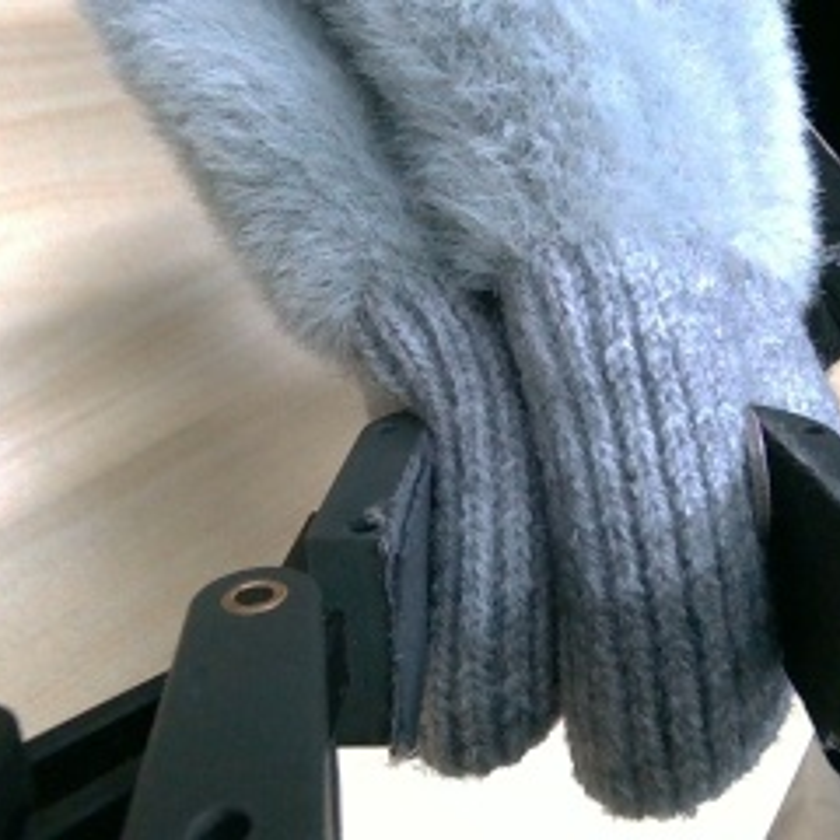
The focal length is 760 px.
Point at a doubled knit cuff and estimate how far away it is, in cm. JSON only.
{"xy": [428, 330], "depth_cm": 9.7}
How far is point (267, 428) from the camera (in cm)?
20.1
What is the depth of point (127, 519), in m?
0.174
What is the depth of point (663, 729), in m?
0.085
